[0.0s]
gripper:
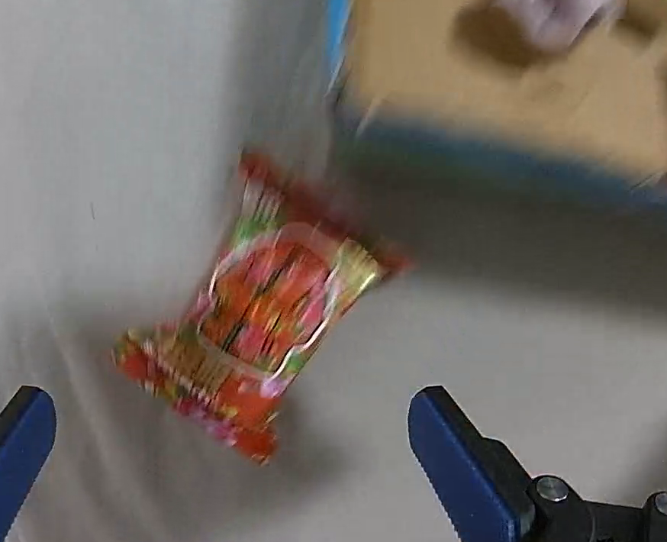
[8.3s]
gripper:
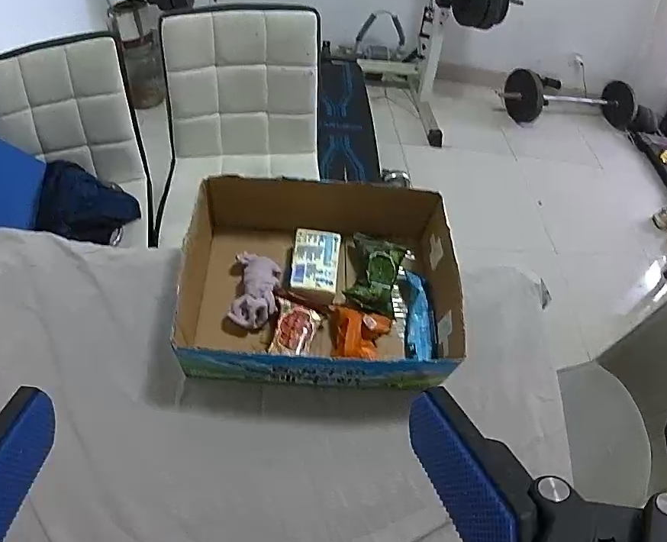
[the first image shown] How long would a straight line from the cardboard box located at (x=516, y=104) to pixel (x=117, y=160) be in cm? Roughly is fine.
Approximately 18 centimetres.

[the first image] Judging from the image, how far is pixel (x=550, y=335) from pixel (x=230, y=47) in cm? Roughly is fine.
roughly 20 centimetres

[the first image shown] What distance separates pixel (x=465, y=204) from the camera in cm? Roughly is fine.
21 centimetres or so.

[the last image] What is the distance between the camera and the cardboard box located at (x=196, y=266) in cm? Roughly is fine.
I'd say 57 centimetres.

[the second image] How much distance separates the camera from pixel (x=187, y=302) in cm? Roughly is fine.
Estimated at 52 centimetres.

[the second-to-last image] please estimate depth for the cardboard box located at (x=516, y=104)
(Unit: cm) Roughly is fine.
It's about 18 centimetres away.

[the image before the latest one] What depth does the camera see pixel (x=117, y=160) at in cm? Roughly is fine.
It's about 20 centimetres away.

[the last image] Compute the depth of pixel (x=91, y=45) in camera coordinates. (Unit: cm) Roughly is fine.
I'd estimate 85 centimetres.

